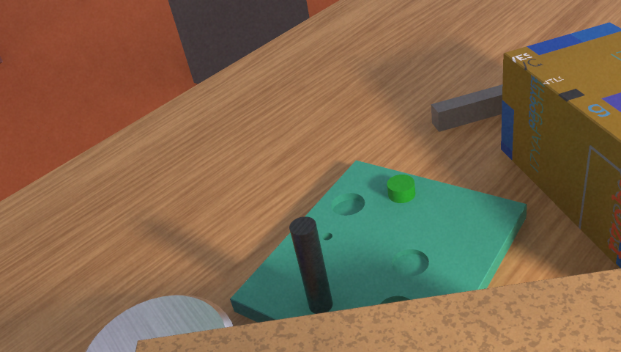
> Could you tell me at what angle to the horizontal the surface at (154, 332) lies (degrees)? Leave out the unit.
0
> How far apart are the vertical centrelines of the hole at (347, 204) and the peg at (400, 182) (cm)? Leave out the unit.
3.7
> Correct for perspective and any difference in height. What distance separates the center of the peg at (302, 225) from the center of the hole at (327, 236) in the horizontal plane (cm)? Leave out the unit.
5.7
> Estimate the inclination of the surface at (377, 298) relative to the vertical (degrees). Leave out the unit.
90
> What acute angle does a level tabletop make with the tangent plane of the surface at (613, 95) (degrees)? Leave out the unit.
0
